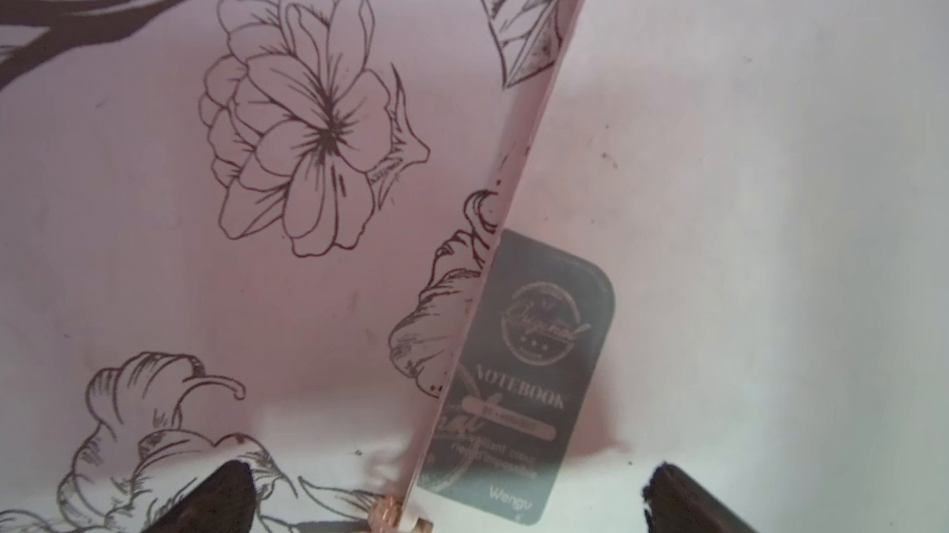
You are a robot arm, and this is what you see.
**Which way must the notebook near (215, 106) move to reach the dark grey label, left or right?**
Right.

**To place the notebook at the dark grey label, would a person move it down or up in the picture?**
Down.

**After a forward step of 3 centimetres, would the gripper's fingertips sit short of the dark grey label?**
No.

